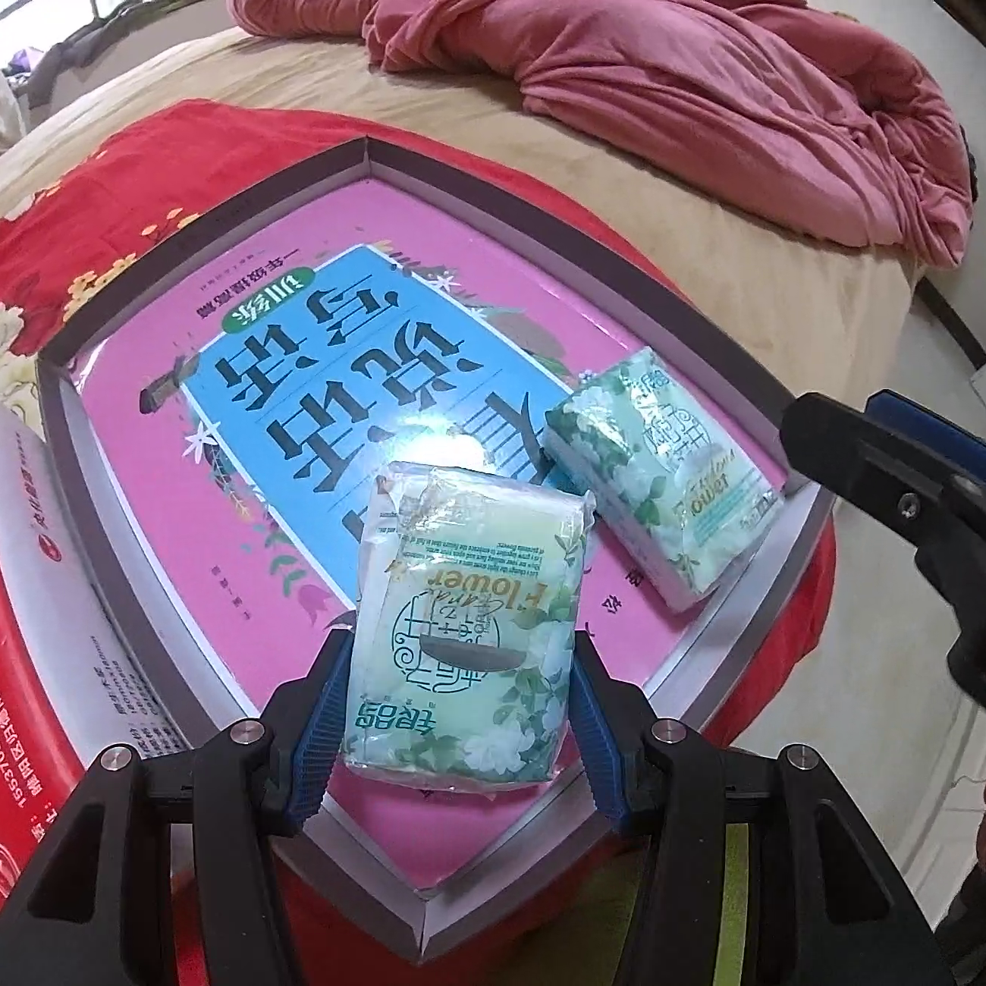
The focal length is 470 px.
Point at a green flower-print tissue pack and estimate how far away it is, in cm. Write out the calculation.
Pixel: (472, 576)
Opposite edges: (357, 619), (571, 643)
Apparent size = √((571 - 357)² + (643 - 619)²) = 215 px
Actual size ≈ 5.0 cm
Distance from the camera = focal length × actual size / apparent size = 470 × 5.0 / 215 = 10.9 cm
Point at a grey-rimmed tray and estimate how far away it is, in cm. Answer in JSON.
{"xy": [395, 880], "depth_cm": 11.3}
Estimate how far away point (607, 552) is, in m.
0.153
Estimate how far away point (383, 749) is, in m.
0.099
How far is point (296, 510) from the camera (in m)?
0.157
